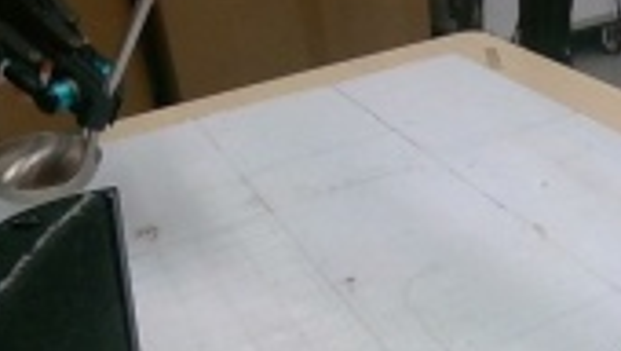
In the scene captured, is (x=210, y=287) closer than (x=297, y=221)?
Yes

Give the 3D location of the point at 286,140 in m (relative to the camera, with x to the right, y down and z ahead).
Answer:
(-0.017, -0.028, 0.645)

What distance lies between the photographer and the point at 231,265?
487mm

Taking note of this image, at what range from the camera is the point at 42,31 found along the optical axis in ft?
1.508

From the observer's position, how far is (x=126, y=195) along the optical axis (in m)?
0.598

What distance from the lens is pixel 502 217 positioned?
0.487 meters

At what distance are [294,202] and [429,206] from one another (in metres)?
0.095

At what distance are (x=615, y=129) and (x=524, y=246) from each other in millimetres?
189

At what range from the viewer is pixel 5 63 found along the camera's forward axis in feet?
1.472

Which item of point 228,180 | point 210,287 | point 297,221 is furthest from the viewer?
point 228,180

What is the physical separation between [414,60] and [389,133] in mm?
197

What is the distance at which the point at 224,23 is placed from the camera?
2.020 metres

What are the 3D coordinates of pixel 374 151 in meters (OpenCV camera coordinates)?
(0.050, -0.018, 0.603)

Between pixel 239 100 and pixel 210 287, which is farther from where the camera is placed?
pixel 239 100

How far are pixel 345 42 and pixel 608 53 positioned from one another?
3.545 ft

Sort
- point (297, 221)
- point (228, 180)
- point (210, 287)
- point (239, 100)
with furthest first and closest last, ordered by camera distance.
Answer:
point (239, 100), point (228, 180), point (297, 221), point (210, 287)

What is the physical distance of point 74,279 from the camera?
0.264ft

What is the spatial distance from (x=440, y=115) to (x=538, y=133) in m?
0.091

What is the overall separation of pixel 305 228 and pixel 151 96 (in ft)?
5.311

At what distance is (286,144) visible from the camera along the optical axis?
640 mm

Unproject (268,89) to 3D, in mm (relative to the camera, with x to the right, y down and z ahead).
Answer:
(-38, -83, 780)

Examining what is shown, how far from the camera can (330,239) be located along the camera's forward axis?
49.5 centimetres
